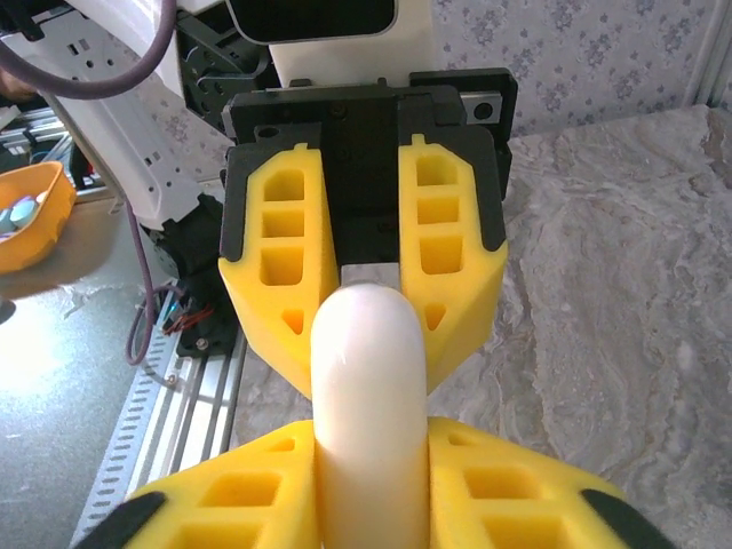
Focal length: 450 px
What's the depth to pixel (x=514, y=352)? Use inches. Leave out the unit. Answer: 18.0
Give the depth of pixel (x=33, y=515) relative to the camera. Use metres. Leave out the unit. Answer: 0.430
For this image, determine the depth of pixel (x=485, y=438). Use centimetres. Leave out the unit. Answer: 8.0
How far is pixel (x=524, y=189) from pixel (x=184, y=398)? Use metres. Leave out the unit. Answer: 0.518
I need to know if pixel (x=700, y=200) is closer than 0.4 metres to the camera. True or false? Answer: false
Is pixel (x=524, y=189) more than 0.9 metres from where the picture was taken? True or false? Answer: false
